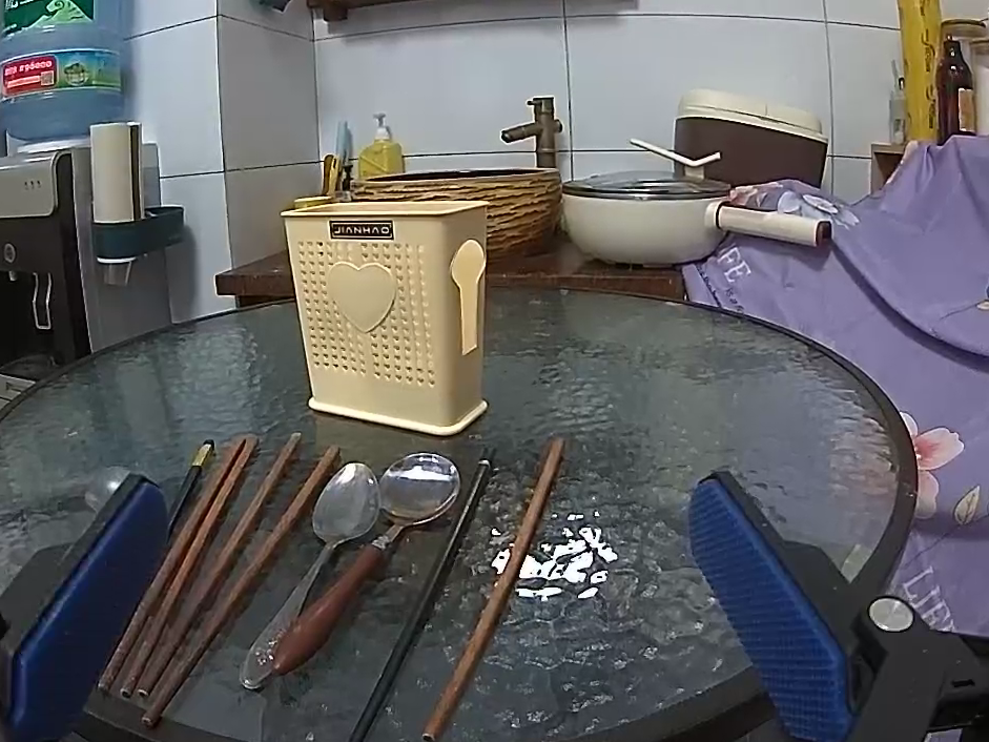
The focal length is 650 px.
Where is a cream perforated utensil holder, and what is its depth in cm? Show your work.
Position in the image: (392, 329)
Opposite edges: (299, 320), (486, 318)
Size in pixels = sqrt((486 - 299)^2 + (320 - 318)^2) = 187 px
True size ≈ 14.0 cm
Depth = focal length * true size / size in pixels = 650 * 14.0 / 187 = 48.7 cm
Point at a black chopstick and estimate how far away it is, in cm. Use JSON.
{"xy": [426, 600], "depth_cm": 26.9}
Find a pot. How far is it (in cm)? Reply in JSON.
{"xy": [644, 222], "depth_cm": 91.0}
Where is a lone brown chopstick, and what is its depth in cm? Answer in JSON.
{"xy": [500, 586], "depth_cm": 27.2}
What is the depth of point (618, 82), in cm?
128.9
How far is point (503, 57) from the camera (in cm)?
134.8
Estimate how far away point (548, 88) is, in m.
1.335
